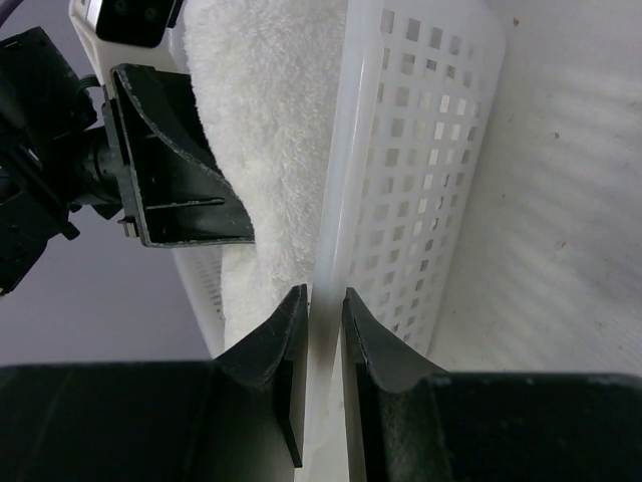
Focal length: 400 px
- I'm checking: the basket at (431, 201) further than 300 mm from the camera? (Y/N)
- N
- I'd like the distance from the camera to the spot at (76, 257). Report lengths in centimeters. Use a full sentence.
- Measured from the camera, the spot at (76, 257) is 57 cm away.
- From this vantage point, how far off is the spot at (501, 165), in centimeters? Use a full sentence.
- The spot at (501, 165) is at a depth of 18 cm.
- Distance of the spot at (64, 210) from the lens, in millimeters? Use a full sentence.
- In camera coordinates, the spot at (64, 210) has a depth of 272 mm.
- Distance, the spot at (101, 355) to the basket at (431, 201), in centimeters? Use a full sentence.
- The vector from the spot at (101, 355) to the basket at (431, 201) has a length of 72 cm.
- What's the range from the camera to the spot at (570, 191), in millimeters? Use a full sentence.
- The estimated depth of the spot at (570, 191) from the camera is 157 mm.
